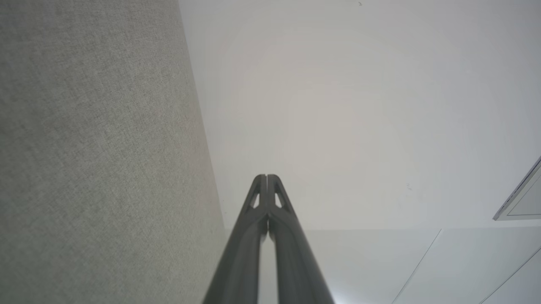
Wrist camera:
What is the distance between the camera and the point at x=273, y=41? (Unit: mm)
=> The point at x=273, y=41 sits about 483 mm away.
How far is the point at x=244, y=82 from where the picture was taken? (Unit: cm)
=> The point at x=244, y=82 sits about 53.3 cm away.
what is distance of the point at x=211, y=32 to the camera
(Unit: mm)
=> Approximately 477 mm.
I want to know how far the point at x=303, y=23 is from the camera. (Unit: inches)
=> The depth is 18.1 in.
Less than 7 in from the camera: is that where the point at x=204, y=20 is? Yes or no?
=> No
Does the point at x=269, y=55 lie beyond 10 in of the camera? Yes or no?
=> Yes
